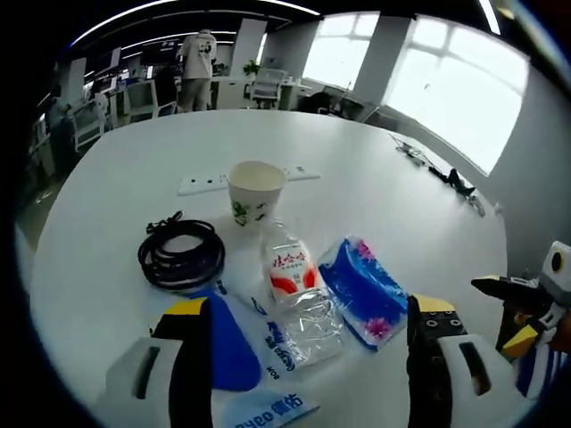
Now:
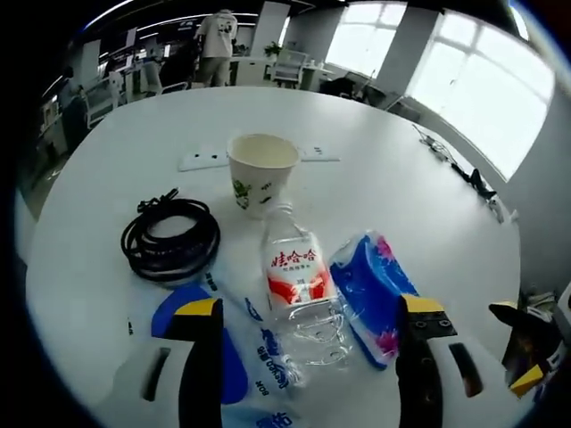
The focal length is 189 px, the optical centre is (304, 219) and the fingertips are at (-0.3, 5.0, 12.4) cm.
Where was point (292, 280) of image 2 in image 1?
[290, 276]
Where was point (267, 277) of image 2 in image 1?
[269, 277]
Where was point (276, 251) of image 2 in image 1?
[274, 254]
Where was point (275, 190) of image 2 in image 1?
[268, 208]
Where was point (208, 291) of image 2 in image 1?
[219, 295]
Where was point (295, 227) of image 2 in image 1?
[287, 238]
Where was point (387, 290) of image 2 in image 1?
[371, 284]
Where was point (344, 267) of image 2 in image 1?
[330, 267]
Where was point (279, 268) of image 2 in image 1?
[278, 268]
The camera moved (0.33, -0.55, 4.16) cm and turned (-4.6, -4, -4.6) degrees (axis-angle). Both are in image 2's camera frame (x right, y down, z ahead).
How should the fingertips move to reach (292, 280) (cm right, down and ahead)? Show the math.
In image 1: (290, 276)
Lens distortion: small
With the camera's turn undone = (290, 276) rotated by (4.6, 4, 4.6) degrees = (300, 259)
Parallax in y = 259 - 280 = -21 px
Pixels from centre = 259 - 219 = 40 px
Depth = (focal length * move down - pixels from centre * move ahead) / parallax = (189 * (-0.55) - 40 * 4.16) / (-21) = (-103.95 - 166.4) / (-21) = -270.35 / (-21) = 12.9 cm
Right of the camera = (x - centre x) * depth / focal length = (292 - 304) * 12.9 / 189 = -0.8 cm
Down from the camera = (y - centre y) * depth / focal length = (280 - 219) * 12.9 / 189 = 4.2 cm
From the fingertips = (right, down, depth) - fingertips = (-0.8, 4.2, 12.9) - (-0.3, 5.0, 12.4) = (-0.5, -0.8, 0.5) cm
Between the fingers? yes
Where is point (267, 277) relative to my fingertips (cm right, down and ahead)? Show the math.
In image 1: (269, 277)
Lens distortion: small
With the camera's turn undone = (269, 277) rotated by (4.6, 4, 4.6) degrees = (279, 258)
Parallax in y = 258 - 277 = -19 px
Pixels from centre = 258 - 219 = 39 px
Depth = (focal length * move down - pixels from centre * move ahead) / parallax = (189 * (-0.55) - 39 * 4.16) / (-19) = (-103.95 - 162.24) / (-19) = -266.19 / (-19) = 14.0 cm
Right of the camera: about -2.9 cm
Down from the camera: about 4.5 cm
From the fingertips = (right, down, depth) - fingertips = (-2.9, 4.5, 14.0) - (-0.3, 5.0, 12.4) = (-2.6, -0.5, 1.6) cm
Between the fingers? no
